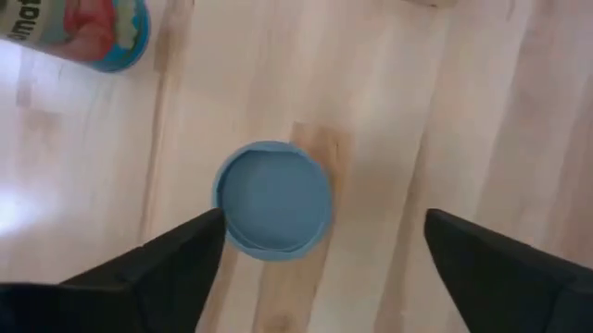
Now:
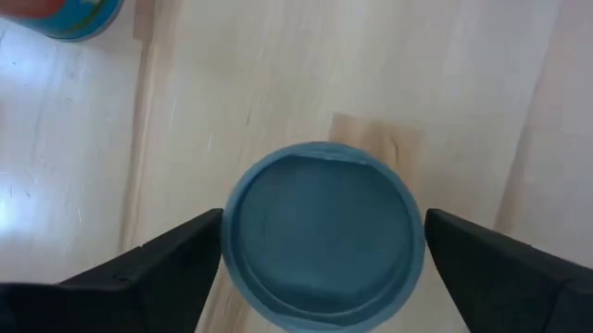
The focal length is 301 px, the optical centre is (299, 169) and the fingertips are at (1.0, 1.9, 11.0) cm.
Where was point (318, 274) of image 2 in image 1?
[275, 226]
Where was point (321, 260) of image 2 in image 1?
[276, 218]
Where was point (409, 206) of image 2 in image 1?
[329, 182]
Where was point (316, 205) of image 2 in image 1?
[272, 183]
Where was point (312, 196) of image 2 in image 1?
[270, 177]
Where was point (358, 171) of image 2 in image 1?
[292, 159]
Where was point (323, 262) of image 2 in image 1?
[277, 219]
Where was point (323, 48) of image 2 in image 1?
[287, 74]
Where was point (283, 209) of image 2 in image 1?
[252, 185]
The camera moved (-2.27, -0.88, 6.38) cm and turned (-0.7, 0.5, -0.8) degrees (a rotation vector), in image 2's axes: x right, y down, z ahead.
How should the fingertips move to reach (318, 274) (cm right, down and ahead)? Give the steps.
Same point in image 1: (275, 226)
Lens distortion: small
Corrected for the turn = (275, 226) rotated by (0.7, -0.5, 0.8) degrees = (272, 222)
Parallax in y = 222 − 274 = -52 px
Pixels from centre = 222 − 169 = 53 px
Depth = (focal length × move down − pixels from centre × move ahead) / parallax = (301 × (-0.88) − 53 × 6.38) / (-52) = (-264.88 − 338.14) / (-52) = -603.02 / (-52) = 11.6 cm
Right of the camera = (x − centre x) × depth / focal length = (318 − 299) × 11.6 / 301 = 0.7 cm
Down from the camera = (y − centre y) × depth / focal length = (274 − 169) × 11.6 / 301 = 4.0 cm
From the fingertips = (right, down, depth) − fingertips = (0.7, 4.0, 11.6) − (1.0, 1.9, 11.0) = (-0.3, 2.1, 0.6) cm
Between the fingers? no
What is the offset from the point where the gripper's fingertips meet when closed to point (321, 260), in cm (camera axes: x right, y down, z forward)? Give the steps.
Same point in image 1: (276, 218)
Lens distortion: small
Corrected for the turn = (276, 218) rotated by (0.7, -0.5, 0.8) degrees = (273, 214)
Parallax in x = 273 − 321 = -48 px
Pixels from centre = 273 − 299 = -26 px
Depth = (focal length × move right − pixels from centre × move ahead) / parallax = (301 × (-2.27) − (-26) × 6.38) / (-48) = (-683.27 − (-165.88)) / (-48) = -517.39 / (-48) = 10.8 cm
Right of the camera = (x − centre x) × depth / focal length = (321 − 299) × 10.8 / 301 = 0.8 cm
Down from the camera = (y − centre y) × depth / focal length = (260 − 169) × 10.8 / 301 = 3.3 cm
From the fingertips = (right, down, depth) − fingertips = (0.8, 3.3, 10.8) − (1.0, 1.9, 11.0) = (-0.2, 1.4, -0.2) cm
Between the fingers? maybe
